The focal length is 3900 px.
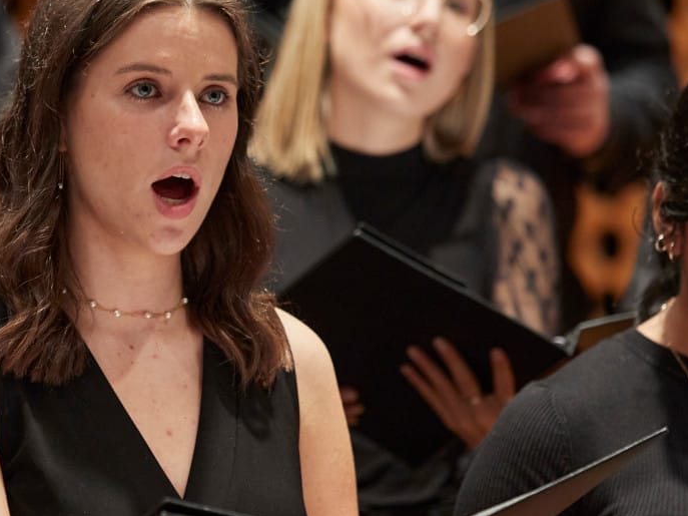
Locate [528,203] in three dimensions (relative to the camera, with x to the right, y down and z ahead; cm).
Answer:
(28, -8, 598)

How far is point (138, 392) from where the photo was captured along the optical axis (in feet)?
13.2

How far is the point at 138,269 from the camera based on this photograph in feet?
13.5

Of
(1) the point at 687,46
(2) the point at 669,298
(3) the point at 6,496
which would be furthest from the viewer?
(1) the point at 687,46

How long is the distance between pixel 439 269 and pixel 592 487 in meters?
1.51

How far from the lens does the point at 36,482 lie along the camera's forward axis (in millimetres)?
3830

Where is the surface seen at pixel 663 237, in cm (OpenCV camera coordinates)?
(37, -2, 459)

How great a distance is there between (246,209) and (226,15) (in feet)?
0.81

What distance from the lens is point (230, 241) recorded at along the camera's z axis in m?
4.24

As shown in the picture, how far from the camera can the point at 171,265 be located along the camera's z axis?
4169 mm

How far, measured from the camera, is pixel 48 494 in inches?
151

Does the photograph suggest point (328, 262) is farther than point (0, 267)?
Yes

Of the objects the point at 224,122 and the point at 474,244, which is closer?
the point at 224,122

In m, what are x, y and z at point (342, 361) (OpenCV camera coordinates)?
(0.00, 0.13, 5.10)

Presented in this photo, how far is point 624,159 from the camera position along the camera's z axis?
6.51 m

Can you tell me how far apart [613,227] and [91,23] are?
160 inches

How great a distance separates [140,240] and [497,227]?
1.89 metres

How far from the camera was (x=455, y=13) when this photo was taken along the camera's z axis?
5.96 m

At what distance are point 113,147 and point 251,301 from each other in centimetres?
31

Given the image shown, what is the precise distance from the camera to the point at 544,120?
639 centimetres

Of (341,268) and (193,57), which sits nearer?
(193,57)

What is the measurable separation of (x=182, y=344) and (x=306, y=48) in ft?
6.05

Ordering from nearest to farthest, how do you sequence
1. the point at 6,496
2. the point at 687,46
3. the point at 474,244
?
1. the point at 6,496
2. the point at 474,244
3. the point at 687,46
